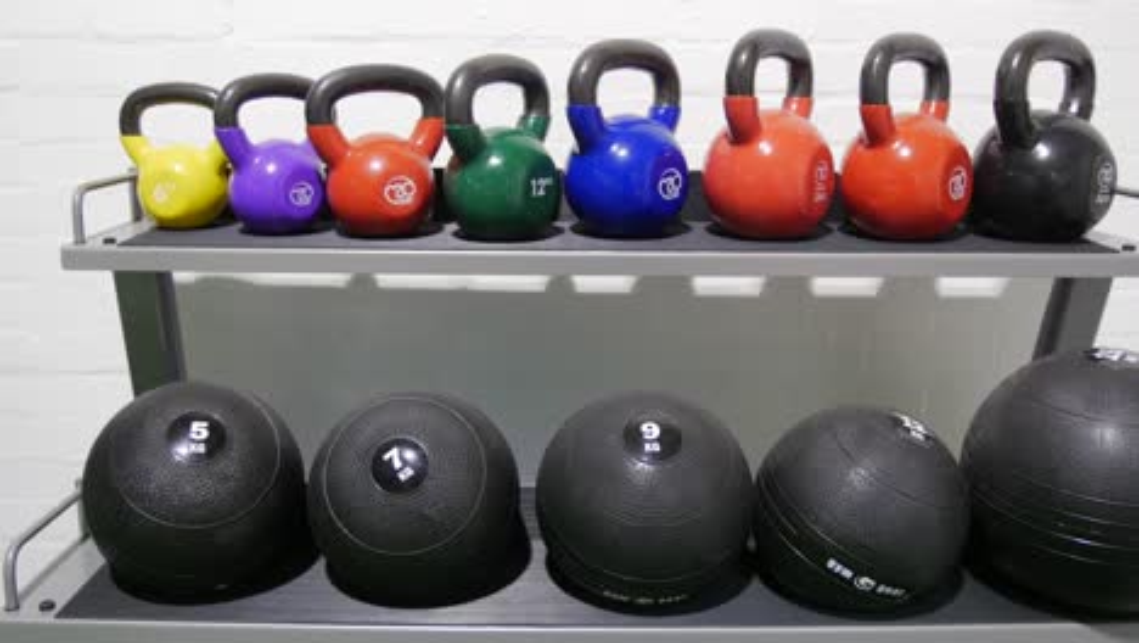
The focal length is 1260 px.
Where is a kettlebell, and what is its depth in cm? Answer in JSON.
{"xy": [1042, 149], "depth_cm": 151.0}
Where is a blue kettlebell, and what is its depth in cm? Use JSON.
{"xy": [626, 147], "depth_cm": 150.3}
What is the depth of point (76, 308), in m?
1.96
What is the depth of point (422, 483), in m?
1.46
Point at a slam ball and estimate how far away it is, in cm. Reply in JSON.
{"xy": [195, 493], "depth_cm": 146.6}
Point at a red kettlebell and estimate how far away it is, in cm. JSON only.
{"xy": [770, 147], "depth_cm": 150.7}
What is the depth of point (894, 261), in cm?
148.1
